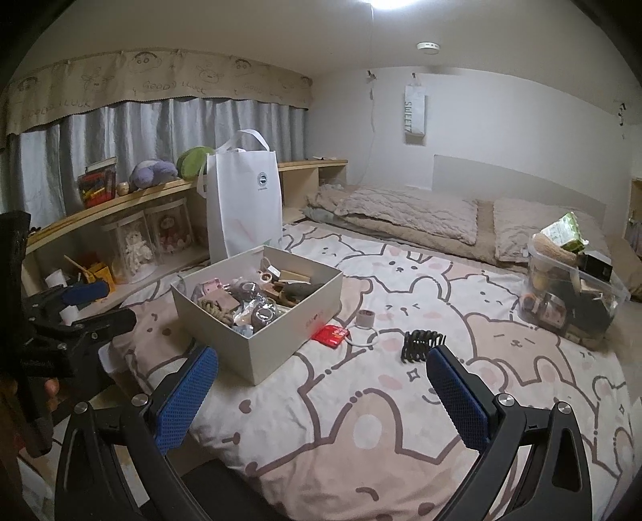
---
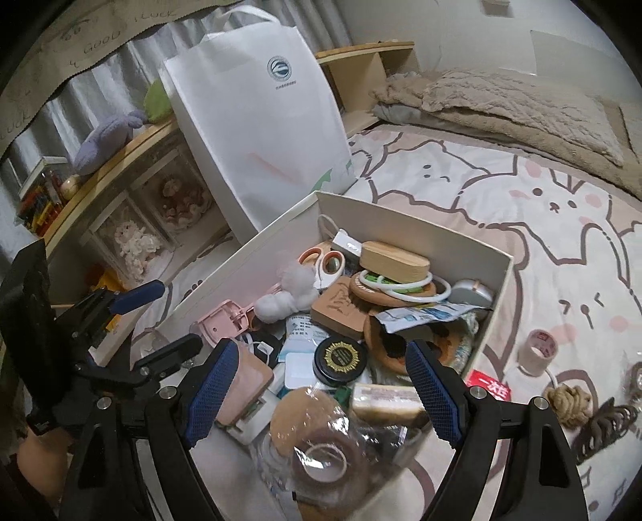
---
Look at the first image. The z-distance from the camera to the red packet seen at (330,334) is 21.1 in.
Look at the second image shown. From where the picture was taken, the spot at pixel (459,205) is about 15.3 in away.
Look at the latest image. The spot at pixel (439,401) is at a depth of 2.9 in.
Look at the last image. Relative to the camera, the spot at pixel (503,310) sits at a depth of 10.0 in.
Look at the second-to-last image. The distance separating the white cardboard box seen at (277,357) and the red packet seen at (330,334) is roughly 5.8 in.
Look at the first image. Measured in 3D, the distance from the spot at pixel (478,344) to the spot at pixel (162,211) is 42.0 in.
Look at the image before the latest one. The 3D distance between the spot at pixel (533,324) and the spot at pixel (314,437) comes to 25.7 in.
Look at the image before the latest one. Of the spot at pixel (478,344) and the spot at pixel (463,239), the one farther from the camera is the spot at pixel (463,239).
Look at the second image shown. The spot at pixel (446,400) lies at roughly 2.7 in from the camera.
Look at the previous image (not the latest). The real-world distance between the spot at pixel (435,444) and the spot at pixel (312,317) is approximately 13.3 in.
